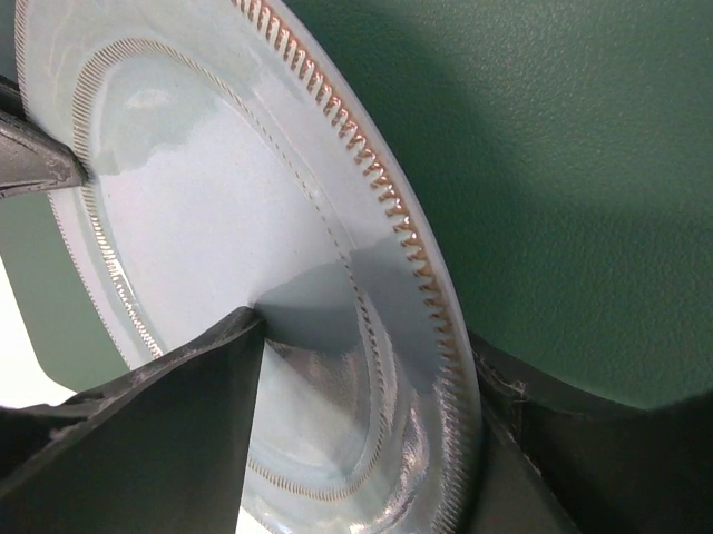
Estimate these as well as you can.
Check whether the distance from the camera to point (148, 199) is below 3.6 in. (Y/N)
N.

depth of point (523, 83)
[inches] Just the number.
4.6

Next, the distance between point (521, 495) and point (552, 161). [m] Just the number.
0.089

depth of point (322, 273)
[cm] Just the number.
11.1

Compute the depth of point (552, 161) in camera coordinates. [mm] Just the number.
122

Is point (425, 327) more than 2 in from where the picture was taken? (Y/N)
Y.

